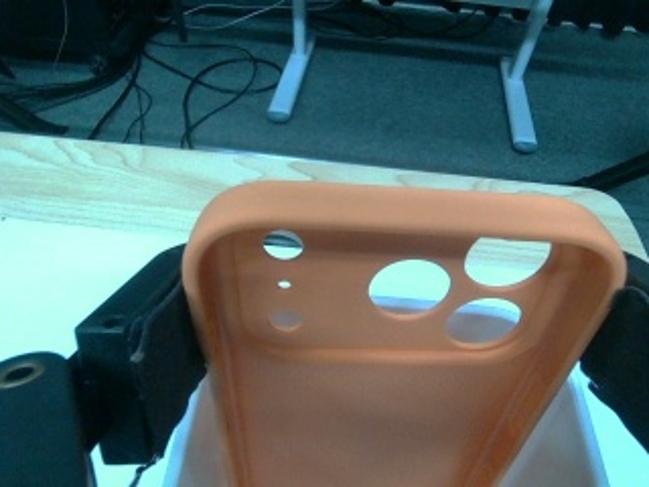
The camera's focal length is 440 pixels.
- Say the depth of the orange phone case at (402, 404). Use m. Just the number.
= 0.10
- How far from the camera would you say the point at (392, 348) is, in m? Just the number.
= 0.09
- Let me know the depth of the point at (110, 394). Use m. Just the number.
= 0.07
